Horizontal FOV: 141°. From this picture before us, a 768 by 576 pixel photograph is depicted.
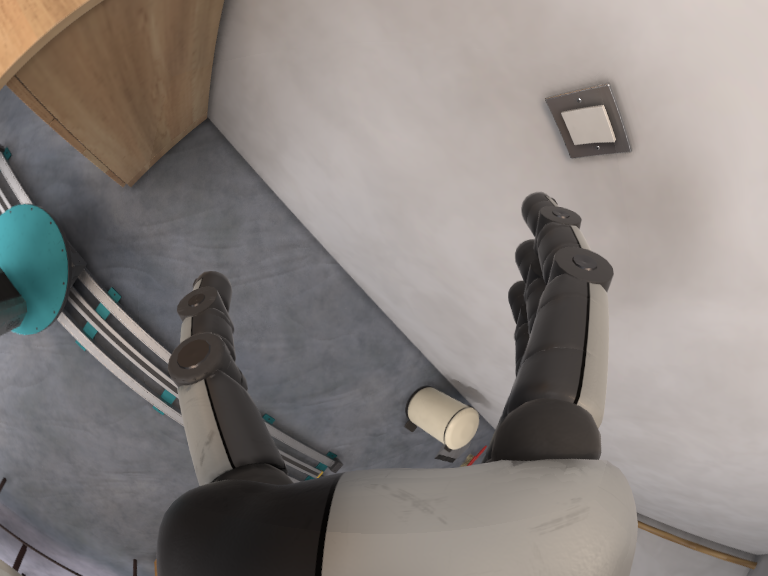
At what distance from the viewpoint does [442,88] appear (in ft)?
1.229

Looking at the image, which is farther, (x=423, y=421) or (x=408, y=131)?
(x=423, y=421)

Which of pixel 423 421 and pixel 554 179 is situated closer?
pixel 554 179

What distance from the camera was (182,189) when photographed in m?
1.012

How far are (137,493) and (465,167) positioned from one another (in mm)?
1845

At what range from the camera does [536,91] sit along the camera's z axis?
290 millimetres

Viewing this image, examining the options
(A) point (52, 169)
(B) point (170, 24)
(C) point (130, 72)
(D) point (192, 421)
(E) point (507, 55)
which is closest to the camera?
(D) point (192, 421)

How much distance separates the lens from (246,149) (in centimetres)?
103.3

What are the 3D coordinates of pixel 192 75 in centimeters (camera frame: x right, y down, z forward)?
(-53.5, -59.3, 61.6)

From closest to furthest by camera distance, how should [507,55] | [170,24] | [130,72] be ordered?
1. [507,55]
2. [170,24]
3. [130,72]

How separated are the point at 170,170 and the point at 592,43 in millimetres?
1323

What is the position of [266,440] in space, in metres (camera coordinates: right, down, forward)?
(-0.029, 0.038, 0.068)

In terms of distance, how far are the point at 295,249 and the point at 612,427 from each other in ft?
4.709

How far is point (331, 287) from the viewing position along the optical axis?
1.413 m

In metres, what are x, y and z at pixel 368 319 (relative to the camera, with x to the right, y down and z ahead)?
(-0.076, 0.155, 1.537)

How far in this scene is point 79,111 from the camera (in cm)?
32.8

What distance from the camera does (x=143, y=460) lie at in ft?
3.202

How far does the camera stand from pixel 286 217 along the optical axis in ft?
4.144

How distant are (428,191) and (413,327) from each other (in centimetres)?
93.1

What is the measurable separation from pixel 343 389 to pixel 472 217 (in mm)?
1194

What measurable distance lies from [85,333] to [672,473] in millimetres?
2403

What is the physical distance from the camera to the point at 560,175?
14.28 inches

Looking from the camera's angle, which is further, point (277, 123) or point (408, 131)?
point (277, 123)
